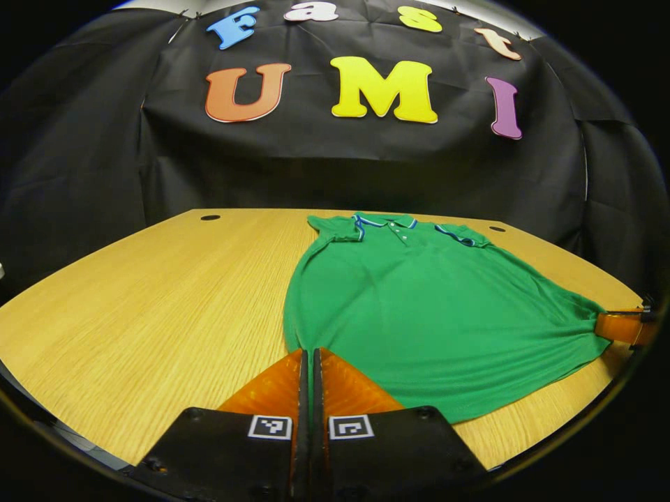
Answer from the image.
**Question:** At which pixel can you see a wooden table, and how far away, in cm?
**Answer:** column 145, row 300, 20 cm

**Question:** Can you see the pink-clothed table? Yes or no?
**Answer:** no

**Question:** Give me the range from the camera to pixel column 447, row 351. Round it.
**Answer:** 16 cm

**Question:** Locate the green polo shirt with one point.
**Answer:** column 424, row 306

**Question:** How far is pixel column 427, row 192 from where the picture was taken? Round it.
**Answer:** 62 cm

